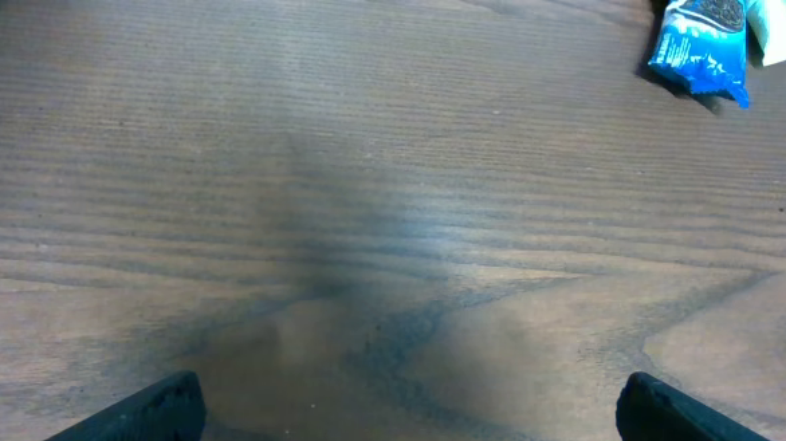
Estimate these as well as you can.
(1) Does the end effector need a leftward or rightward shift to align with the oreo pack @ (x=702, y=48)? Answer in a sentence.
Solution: The oreo pack @ (x=702, y=48) lies to the gripper's right.
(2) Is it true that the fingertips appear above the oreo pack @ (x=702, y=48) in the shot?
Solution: No.
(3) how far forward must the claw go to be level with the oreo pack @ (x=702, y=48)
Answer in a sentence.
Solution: The oreo pack @ (x=702, y=48) lies ahead of the gripper tips, along the gripper axis, by 22.1 centimeters.
